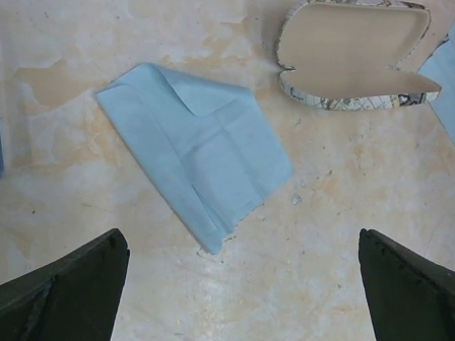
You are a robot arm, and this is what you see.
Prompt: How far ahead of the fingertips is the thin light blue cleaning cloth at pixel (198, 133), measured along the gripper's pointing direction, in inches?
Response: Around 5.5 in to go.

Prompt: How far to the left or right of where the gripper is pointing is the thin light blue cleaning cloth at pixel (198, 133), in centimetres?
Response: It's 3.4 cm to the left.

